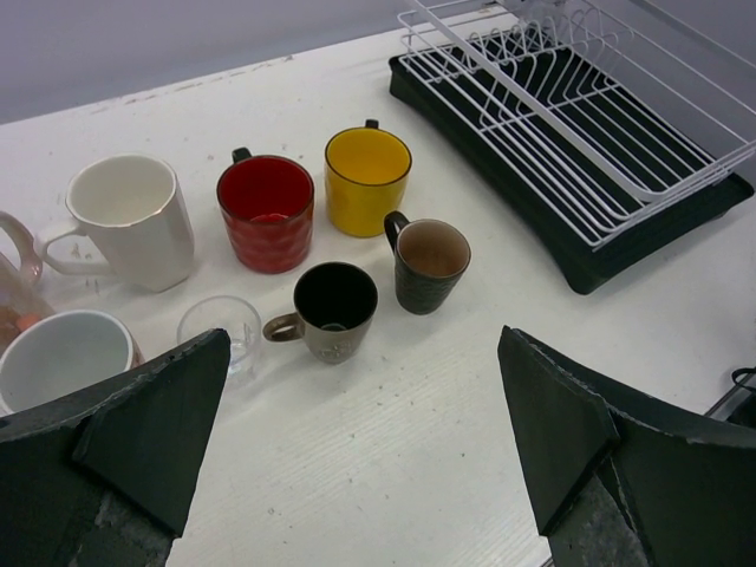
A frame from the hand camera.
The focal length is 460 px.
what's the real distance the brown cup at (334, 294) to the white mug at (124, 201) 20.1 cm
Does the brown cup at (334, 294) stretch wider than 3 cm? Yes
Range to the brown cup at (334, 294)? 40.5 cm
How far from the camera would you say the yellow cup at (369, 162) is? 51.1 cm
